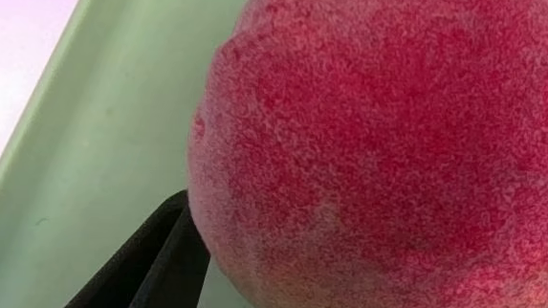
1. Any idea how far point [95, 38] is from the peach at pixel [409, 146] (centimetres)?
roughly 12 cm
2. Hey, which is nearer the camera, point [95, 38] or the peach at pixel [409, 146]?
The peach at pixel [409, 146] is nearer the lens.
3. I'm wondering how far point [437, 123] is from point [280, 36]. Give it in centimetres.
Looks like 2 cm.
4. Please compare point [437, 123] and point [64, 217] and say which is nearer to the camera.
Point [437, 123] is nearer.
5. What's the camera's distance to point [280, 36] (centimetres)?
Looks like 8 cm.
